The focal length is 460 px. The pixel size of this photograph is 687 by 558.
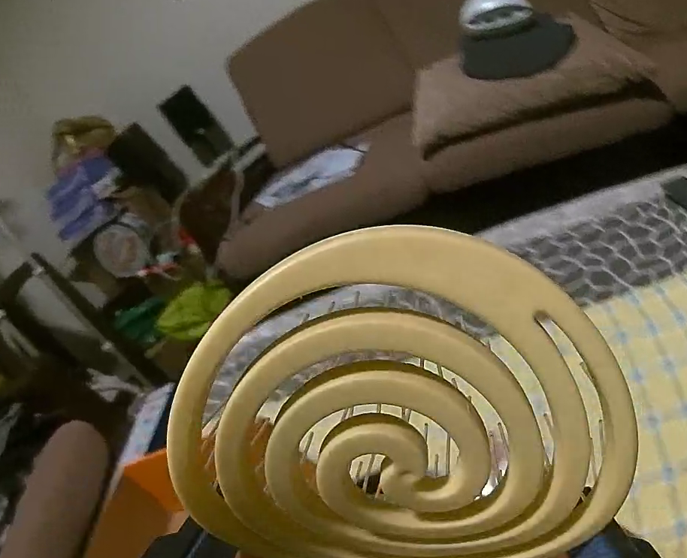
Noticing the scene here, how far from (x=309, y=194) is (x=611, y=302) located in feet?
2.89

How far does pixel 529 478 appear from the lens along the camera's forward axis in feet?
0.24

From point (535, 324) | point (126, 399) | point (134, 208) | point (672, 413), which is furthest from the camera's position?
point (134, 208)

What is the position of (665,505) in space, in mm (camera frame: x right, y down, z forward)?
(209, 140, 221)

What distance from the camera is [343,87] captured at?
4.913 feet

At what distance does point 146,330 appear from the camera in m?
1.70

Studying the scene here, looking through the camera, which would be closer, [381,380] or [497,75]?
[381,380]

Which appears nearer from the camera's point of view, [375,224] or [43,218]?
[375,224]

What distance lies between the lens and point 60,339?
61.36 inches

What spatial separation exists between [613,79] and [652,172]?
240mm

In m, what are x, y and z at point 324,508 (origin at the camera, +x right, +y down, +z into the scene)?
(-0.005, 0.046, 0.085)

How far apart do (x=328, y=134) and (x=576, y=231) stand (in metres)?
1.20

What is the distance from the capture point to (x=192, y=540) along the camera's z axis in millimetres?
84

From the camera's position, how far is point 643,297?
1.208ft

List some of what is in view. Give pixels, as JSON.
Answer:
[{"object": "spiral comb", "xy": [402, 405]}]

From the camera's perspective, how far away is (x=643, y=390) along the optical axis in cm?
29.9

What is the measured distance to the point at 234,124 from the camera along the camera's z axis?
1.82 metres

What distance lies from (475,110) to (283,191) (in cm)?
58.4
